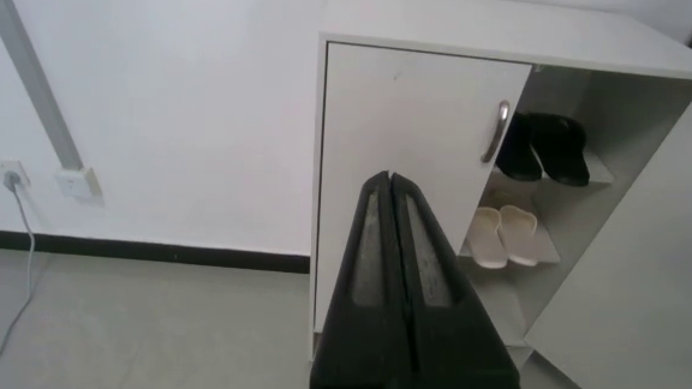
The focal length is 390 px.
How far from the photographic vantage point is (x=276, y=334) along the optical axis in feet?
3.090

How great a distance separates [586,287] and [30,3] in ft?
3.469

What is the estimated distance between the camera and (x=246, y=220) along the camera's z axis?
0.963 metres

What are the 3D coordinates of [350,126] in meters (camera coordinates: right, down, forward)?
(0.005, -0.083, 0.484)

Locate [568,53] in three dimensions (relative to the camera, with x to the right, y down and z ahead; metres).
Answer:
(0.251, -0.159, 0.438)

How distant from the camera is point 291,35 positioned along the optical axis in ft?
2.262

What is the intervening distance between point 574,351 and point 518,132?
0.438 metres

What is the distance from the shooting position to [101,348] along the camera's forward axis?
0.892 metres

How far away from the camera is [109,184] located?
35.77 inches

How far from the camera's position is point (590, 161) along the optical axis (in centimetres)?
65.1

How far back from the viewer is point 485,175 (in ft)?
1.755

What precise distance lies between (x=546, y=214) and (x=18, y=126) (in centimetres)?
110.8

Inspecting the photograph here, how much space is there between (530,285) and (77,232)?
1.101 m

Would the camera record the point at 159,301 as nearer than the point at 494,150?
No

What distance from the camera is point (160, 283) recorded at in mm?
1013

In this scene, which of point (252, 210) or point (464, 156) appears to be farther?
point (252, 210)

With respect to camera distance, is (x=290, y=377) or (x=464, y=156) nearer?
(x=464, y=156)
